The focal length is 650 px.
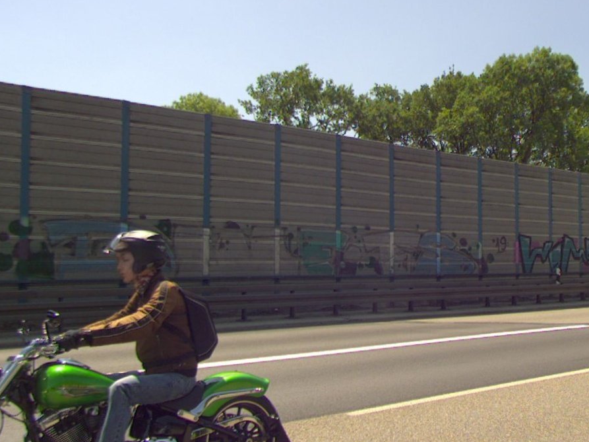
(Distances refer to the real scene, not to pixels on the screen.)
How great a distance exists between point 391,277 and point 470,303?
10.7 feet

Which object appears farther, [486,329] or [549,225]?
[549,225]

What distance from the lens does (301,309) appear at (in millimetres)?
17677

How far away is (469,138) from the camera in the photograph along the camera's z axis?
50524 millimetres

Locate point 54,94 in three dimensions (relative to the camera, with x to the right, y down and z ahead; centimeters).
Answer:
(-501, -257, 1478)

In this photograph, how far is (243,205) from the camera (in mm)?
17005

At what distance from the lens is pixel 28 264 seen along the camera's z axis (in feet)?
46.9

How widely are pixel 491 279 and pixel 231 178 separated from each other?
8872 millimetres

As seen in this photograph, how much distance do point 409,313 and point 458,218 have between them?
497 cm

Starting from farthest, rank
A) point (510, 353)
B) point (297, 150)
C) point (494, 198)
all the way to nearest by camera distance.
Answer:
point (494, 198), point (297, 150), point (510, 353)

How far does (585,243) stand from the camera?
985 inches

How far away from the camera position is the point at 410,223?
2009 centimetres

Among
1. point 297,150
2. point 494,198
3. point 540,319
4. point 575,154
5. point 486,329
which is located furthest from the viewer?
point 575,154

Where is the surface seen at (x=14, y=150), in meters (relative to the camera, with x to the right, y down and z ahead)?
(-5.63, -1.36, 14.26)

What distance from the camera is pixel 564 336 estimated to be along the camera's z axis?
1236 cm

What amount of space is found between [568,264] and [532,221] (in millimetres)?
2659

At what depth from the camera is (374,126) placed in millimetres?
52216

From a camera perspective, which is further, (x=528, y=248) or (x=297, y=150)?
(x=528, y=248)

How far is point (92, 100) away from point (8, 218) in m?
3.03

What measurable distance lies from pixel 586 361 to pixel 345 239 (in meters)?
10.1

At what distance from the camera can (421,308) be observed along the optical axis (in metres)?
19.2

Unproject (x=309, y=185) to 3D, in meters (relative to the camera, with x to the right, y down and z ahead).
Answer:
(0.46, -0.92, 18.12)
